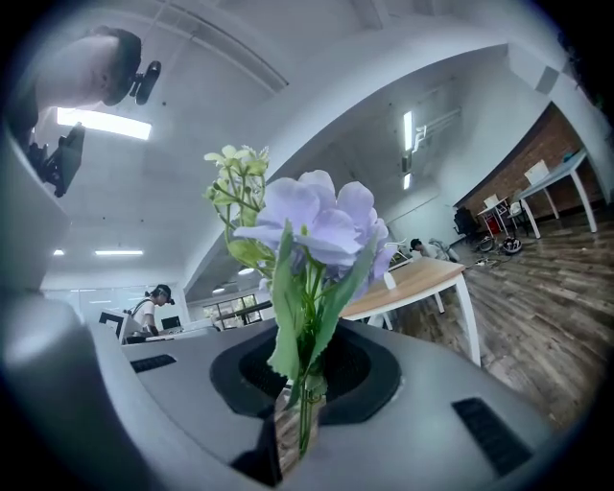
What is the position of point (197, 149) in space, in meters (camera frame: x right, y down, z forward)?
(-1.913, -1.627, 1.856)

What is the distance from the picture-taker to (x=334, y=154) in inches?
123.67

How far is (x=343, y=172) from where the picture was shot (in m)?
3.901

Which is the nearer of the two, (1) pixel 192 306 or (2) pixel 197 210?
(2) pixel 197 210

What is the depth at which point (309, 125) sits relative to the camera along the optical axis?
3.899 feet

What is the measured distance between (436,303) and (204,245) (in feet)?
13.568

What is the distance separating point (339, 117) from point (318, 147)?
0.350 meters

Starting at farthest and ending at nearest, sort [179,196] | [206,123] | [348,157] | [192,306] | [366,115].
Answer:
[192,306] > [348,157] > [179,196] > [206,123] > [366,115]

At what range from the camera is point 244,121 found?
6.065ft

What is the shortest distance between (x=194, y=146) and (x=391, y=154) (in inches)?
194.46

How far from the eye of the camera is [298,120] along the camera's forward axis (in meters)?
1.271

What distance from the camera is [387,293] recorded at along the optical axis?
0.907 m

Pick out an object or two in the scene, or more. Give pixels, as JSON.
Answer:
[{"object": "purple flowers", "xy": [312, 230]}]

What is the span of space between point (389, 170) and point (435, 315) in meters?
4.772

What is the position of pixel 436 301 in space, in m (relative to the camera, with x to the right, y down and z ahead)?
(1.923, 0.876, 1.678)

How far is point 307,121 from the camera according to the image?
1.206 meters

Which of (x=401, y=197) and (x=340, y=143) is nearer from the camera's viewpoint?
(x=340, y=143)

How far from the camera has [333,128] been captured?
1.122 m
